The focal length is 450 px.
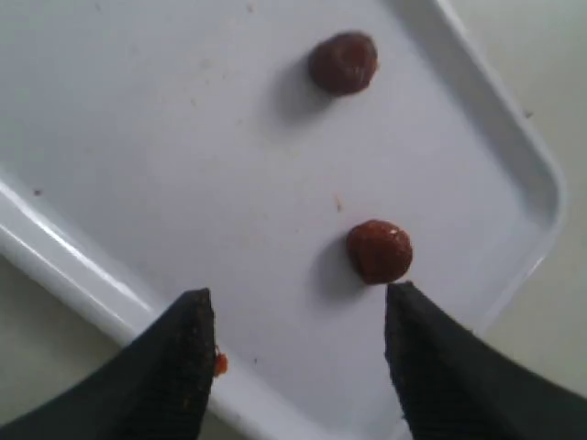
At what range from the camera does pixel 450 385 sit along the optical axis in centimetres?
7.6

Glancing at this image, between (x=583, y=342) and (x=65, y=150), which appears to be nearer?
(x=65, y=150)

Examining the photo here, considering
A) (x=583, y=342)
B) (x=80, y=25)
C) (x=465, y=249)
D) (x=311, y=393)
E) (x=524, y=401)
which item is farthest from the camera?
(x=583, y=342)

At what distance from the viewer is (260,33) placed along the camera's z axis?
0.581 ft

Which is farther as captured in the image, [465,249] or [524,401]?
[465,249]

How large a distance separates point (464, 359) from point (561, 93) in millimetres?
218

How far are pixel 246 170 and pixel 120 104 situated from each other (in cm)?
5.1

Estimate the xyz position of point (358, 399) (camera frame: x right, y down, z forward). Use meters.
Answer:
(0.030, 0.092, 0.209)

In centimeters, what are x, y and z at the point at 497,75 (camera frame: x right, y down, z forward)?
(9.8, -5.9, 21.8)

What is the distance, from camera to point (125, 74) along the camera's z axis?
16.0 centimetres

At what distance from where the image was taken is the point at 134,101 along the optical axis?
0.162 m

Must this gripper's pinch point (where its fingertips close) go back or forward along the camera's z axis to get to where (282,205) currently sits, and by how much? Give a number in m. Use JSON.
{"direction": "forward", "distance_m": 0.067}

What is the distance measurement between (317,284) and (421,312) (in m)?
0.100

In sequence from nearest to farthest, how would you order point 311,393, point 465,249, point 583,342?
point 311,393
point 465,249
point 583,342

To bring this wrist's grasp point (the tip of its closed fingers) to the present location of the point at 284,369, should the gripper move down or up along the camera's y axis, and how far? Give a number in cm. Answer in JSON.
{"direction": "down", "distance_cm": 4.1}

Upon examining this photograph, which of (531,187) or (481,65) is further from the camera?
(531,187)

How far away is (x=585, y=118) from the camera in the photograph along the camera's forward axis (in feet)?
0.827

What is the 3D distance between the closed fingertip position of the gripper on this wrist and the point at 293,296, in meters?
0.073

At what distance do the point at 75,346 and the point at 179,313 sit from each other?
0.277 ft

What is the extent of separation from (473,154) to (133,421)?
0.655 ft

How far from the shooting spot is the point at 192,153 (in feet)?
0.559

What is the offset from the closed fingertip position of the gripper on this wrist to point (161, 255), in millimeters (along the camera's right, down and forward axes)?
(-51, -11, 50)

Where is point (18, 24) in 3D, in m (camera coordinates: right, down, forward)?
(-0.088, -0.056, 0.147)

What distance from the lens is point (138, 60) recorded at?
0.161 m

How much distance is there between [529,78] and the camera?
234 millimetres

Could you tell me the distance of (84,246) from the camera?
0.159 m

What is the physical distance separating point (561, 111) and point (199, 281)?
0.209 meters
